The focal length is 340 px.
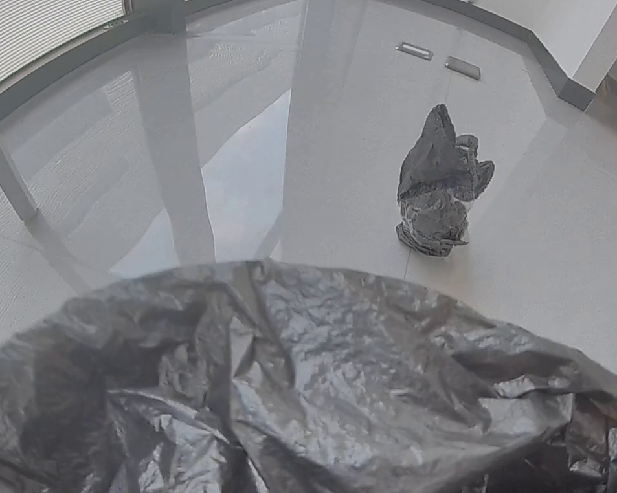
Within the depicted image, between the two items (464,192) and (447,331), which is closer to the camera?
(447,331)

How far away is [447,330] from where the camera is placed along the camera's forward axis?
7.0 centimetres

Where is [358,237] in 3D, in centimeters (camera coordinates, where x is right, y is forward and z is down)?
(6.4, 43.6, -1.2)

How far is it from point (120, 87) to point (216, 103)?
0.820 feet

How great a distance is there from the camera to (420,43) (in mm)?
1149

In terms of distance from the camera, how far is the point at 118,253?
15.59 inches

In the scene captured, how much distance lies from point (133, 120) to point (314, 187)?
376mm

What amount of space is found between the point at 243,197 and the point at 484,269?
1.120 ft

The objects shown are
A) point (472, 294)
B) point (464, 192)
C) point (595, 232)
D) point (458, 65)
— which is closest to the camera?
point (464, 192)

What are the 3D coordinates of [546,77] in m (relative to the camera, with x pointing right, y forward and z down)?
(1.036, 1.308, -0.870)

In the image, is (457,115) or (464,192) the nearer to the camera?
(464,192)

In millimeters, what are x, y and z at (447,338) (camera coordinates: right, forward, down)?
(31, 69, 20)

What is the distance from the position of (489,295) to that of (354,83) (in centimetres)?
59.9

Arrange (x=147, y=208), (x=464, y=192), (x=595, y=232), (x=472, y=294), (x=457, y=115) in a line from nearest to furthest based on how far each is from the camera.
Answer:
(x=464, y=192), (x=472, y=294), (x=147, y=208), (x=595, y=232), (x=457, y=115)

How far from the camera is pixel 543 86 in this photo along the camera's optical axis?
45.96 inches

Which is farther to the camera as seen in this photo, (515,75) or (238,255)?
(515,75)

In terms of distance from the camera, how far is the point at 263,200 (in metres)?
0.467

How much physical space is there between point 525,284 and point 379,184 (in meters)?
0.264

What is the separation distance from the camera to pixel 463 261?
16.80 inches

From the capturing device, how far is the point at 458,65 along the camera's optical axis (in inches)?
41.10

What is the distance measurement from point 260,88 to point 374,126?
9.82 inches

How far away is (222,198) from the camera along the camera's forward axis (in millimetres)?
465

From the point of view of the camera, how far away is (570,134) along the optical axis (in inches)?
34.06
